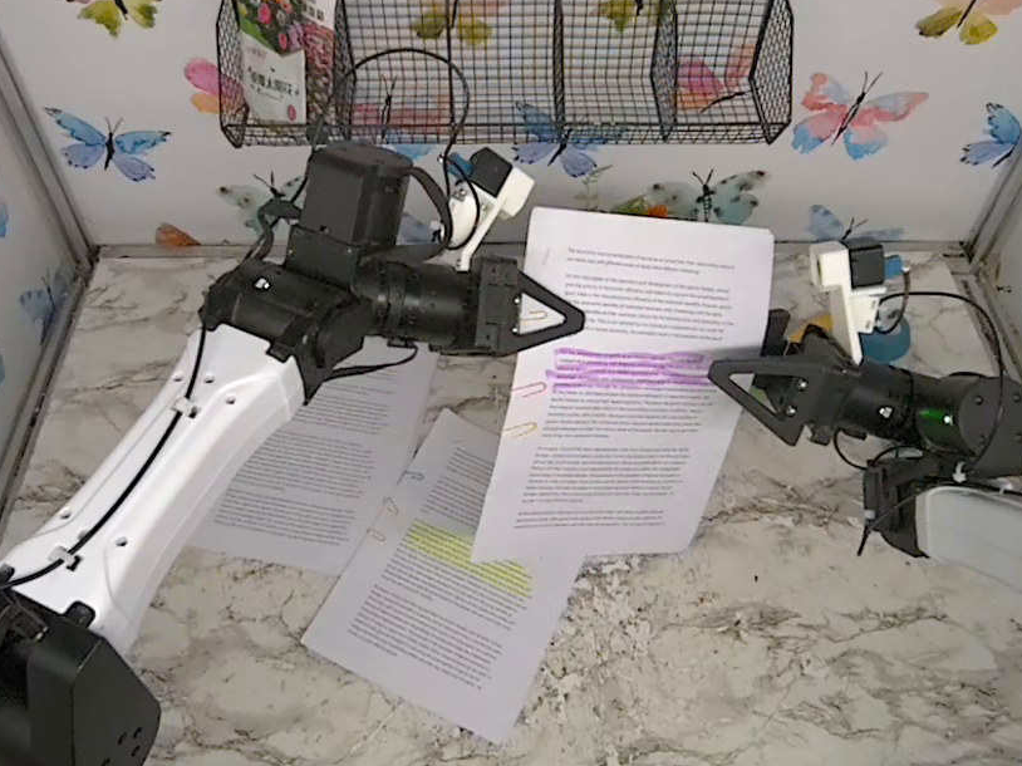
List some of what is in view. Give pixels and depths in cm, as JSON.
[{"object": "seed packet in basket", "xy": [280, 9], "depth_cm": 89.6}]
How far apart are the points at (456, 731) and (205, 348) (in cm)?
48.7
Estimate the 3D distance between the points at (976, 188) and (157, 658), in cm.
108.3
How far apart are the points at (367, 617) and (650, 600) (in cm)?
27.9
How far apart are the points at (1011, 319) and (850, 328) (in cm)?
67.2
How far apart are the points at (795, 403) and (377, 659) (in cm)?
46.9
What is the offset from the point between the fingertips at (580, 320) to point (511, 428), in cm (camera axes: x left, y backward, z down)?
5.1, -0.7, 8.1
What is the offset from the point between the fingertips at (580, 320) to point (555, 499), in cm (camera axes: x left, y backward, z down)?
1.4, -5.9, 14.3
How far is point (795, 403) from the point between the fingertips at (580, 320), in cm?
16.5
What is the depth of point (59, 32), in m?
1.02
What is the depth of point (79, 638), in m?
0.43
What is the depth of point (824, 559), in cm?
95.8
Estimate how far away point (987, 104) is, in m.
1.11
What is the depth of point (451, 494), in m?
1.01
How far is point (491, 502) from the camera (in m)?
0.74
